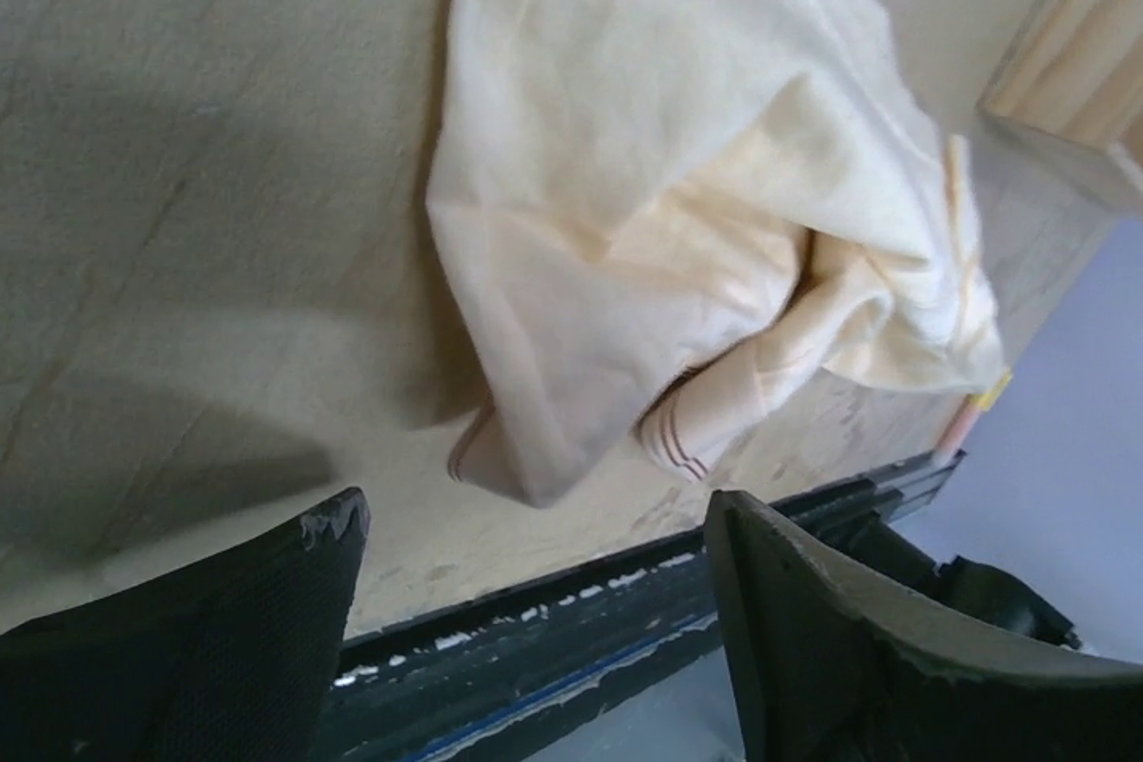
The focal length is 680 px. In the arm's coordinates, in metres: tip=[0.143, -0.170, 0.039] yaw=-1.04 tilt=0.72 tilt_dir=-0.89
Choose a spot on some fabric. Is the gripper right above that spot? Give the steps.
Fabric: pixel (704, 215)
Spot straight below the gripper: (457, 413)
Error right in the image ≈ 0.061 m
Error up in the image ≈ 0.041 m
Image right, in the arm's axes = (cos(yaw), sin(yaw)) = (cos(-1.04), sin(-1.04)) = (0.506, -0.862)
Image up, in the arm's axes = (-sin(yaw), cos(yaw)) = (0.862, 0.506)
Move = error right · image right + error up · image up = 0.061 · (0.506, -0.862) + 0.041 · (0.862, 0.506) = (0.066, -0.032) m
Goal = tip + move = (0.143, -0.170) + (0.066, -0.032) = (0.209, -0.202) m
Distance to move = √(0.066² + (-0.032)²) = 0.073 m
Lined up (within 0.02 m)? 0.073 ≥ 0.02, so no
